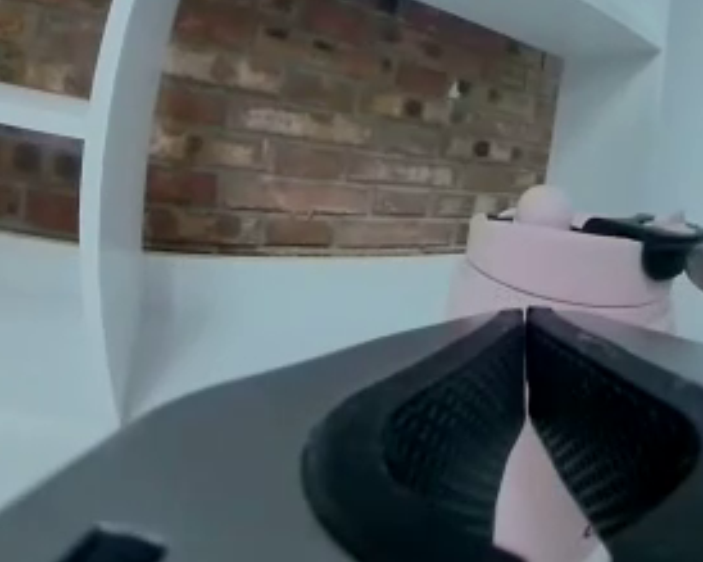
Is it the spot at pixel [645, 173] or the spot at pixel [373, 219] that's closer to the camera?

spot at pixel [645, 173]

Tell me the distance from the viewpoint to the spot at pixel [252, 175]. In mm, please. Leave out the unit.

605

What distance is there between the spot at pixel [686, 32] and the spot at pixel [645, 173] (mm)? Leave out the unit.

505

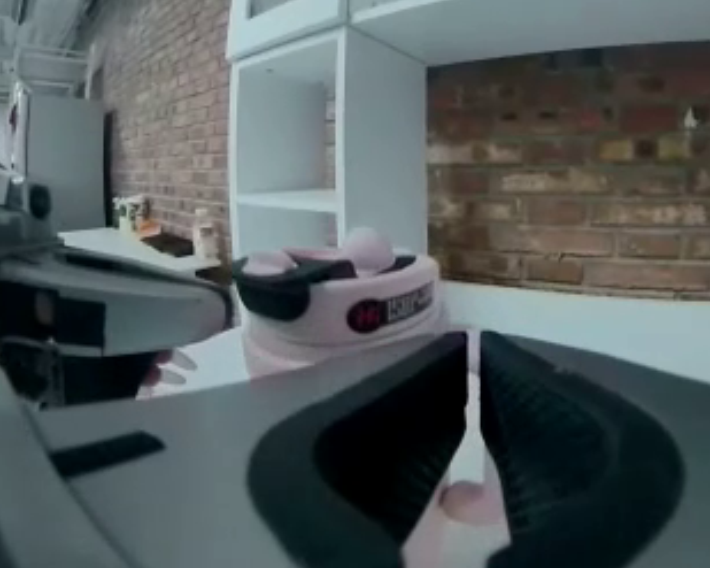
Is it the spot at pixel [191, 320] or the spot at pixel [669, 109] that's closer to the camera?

spot at pixel [191, 320]

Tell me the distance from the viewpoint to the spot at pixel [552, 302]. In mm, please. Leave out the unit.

525

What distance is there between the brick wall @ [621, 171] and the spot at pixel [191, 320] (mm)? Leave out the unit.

614

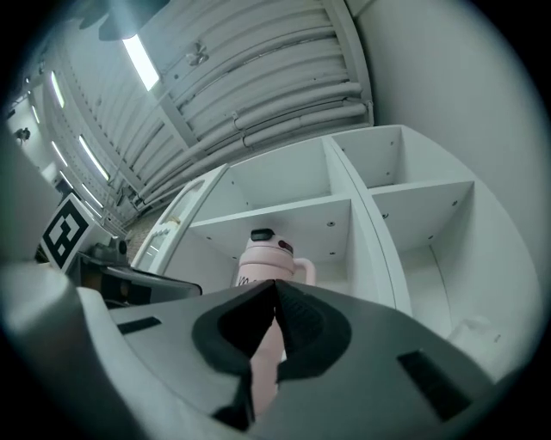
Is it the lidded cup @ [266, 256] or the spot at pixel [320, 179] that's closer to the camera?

lidded cup @ [266, 256]

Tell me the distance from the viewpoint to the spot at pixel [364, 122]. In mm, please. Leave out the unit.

733

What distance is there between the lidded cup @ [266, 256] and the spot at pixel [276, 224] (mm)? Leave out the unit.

81

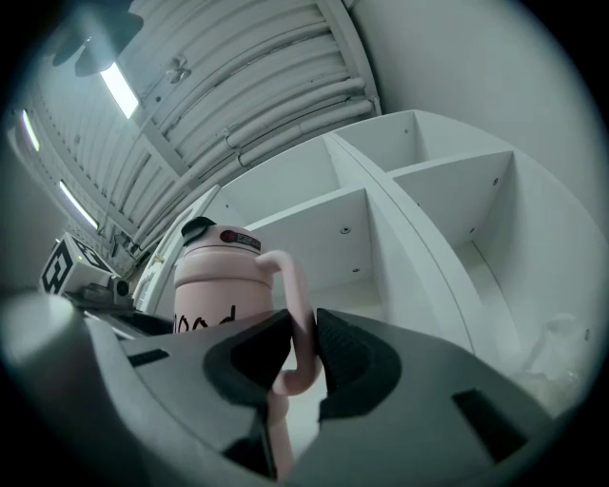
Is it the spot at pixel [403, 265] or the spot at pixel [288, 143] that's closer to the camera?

spot at pixel [403, 265]

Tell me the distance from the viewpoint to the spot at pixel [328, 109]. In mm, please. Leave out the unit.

965

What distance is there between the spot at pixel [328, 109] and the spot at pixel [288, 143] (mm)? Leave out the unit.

556

